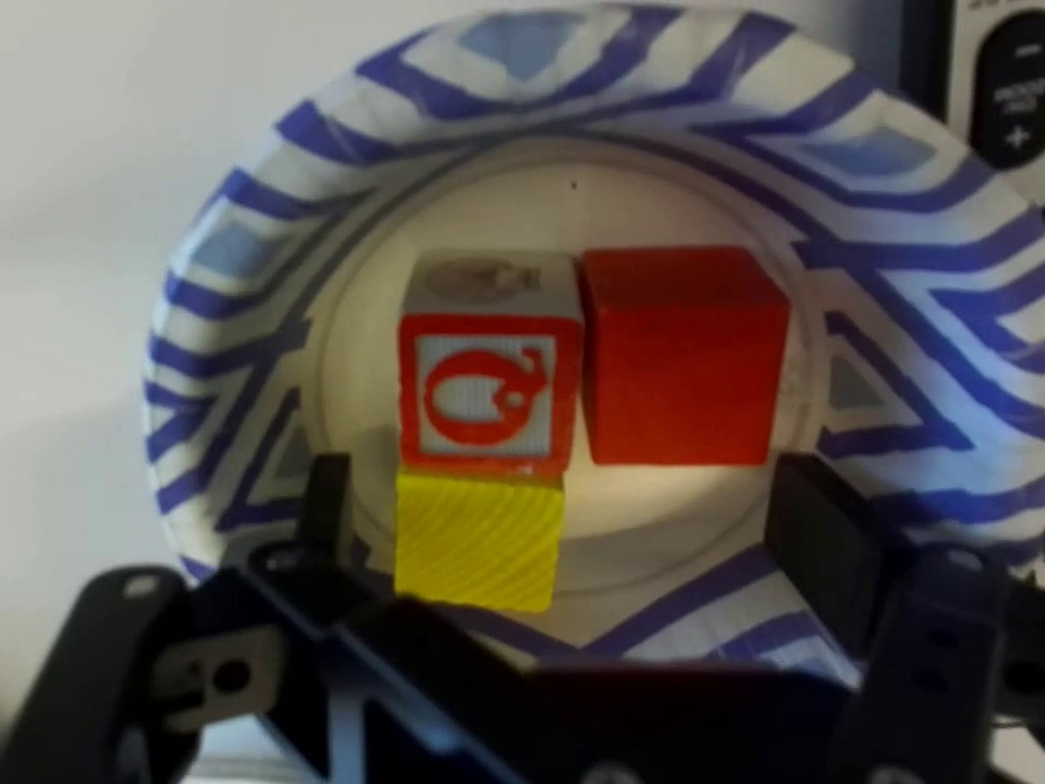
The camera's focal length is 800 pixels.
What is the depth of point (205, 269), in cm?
12.2
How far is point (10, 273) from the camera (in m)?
0.162
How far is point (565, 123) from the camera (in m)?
0.125
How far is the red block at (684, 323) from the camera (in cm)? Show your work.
True span: about 3.9 cm
Edges: (684, 247), (684, 465)
Span in the image = 465 - 247 = 218 px
Depth = focal length * true span / span in the image = 800 * 3.9 / 218 = 14.3 cm
